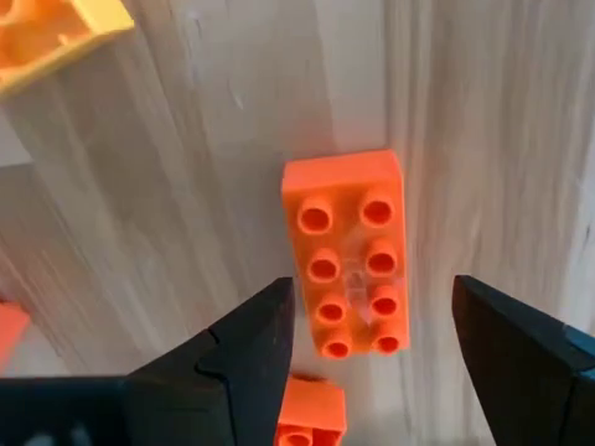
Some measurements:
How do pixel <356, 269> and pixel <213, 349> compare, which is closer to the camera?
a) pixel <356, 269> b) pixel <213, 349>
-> b
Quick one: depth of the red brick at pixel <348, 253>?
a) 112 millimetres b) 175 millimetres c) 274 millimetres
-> a
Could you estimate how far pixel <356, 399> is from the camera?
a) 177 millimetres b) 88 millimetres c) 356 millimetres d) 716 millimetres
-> a
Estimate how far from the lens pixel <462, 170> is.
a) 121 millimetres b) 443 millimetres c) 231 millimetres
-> a
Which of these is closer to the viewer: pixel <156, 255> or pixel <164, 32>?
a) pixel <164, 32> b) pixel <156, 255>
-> a
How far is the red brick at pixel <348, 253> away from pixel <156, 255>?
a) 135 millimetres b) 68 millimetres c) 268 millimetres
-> b
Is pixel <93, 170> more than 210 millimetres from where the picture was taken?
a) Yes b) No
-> b
